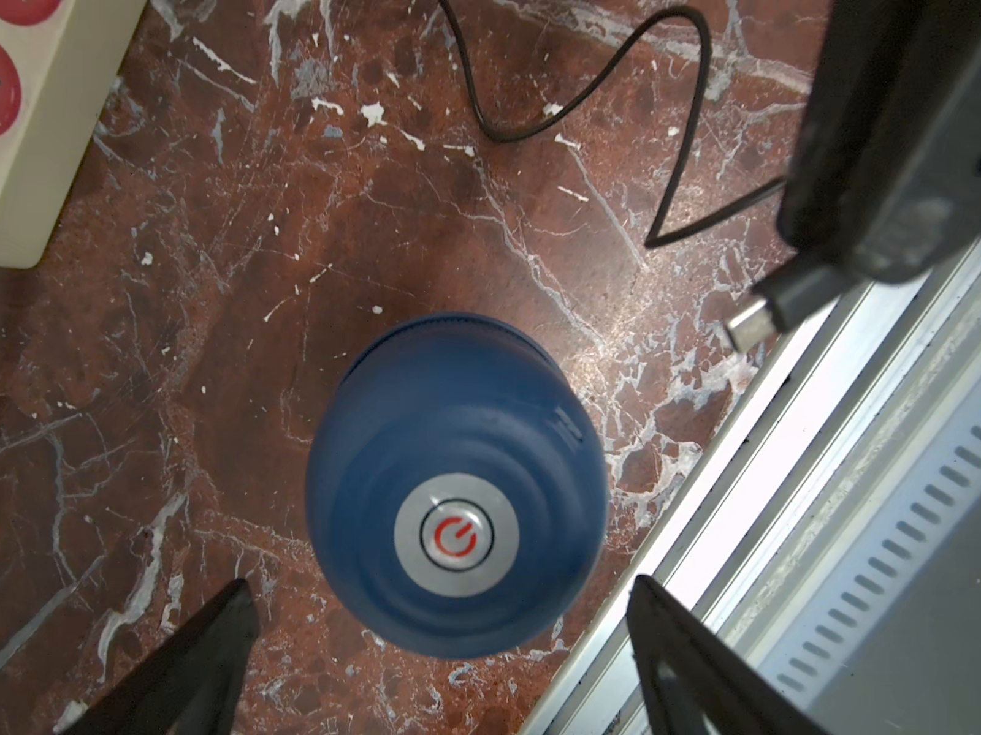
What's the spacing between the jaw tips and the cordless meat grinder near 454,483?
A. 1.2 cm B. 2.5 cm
B. 2.5 cm
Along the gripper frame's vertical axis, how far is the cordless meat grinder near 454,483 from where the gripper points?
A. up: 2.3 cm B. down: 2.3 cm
A. up: 2.3 cm
